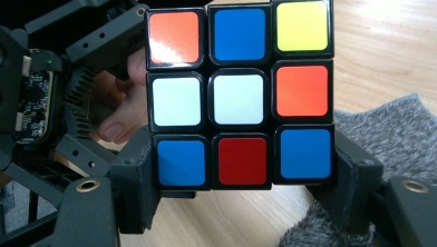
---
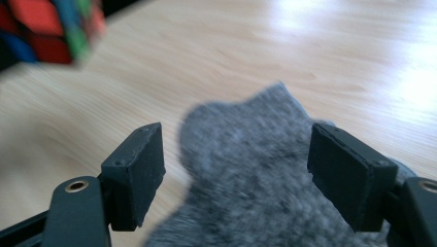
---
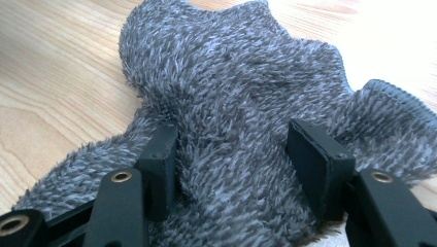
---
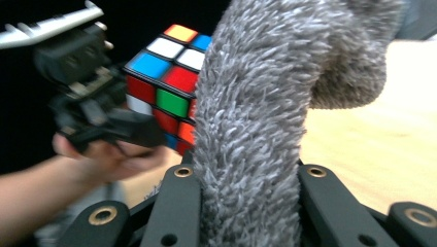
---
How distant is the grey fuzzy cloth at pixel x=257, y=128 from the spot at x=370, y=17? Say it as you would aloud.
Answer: Five centimetres.
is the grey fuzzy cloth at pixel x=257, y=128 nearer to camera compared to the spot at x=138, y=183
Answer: Yes.
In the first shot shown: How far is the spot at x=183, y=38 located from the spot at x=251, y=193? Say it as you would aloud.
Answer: Sixteen centimetres.
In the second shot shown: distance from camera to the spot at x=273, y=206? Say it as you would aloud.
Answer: Sixteen centimetres.
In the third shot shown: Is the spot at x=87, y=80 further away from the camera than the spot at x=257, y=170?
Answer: Yes.
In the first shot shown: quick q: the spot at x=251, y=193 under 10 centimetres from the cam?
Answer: No.
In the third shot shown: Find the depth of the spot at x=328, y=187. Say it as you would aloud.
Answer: Seven centimetres.
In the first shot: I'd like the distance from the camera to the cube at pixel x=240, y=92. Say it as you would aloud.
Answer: Eight centimetres.
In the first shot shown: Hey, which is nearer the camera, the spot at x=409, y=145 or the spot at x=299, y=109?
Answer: The spot at x=299, y=109.
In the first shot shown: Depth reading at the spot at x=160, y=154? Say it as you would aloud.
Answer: Eight centimetres.
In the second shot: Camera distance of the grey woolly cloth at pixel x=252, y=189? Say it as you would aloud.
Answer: Seventeen centimetres.
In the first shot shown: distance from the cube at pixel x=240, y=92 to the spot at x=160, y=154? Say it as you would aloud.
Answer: Three centimetres.
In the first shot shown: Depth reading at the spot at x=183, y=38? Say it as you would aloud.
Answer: Seven centimetres.
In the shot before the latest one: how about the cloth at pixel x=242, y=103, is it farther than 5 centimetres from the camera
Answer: Yes.
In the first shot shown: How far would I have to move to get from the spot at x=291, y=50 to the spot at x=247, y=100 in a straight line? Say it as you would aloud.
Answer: Two centimetres.
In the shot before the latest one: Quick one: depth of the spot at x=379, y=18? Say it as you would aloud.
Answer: Eighteen centimetres.
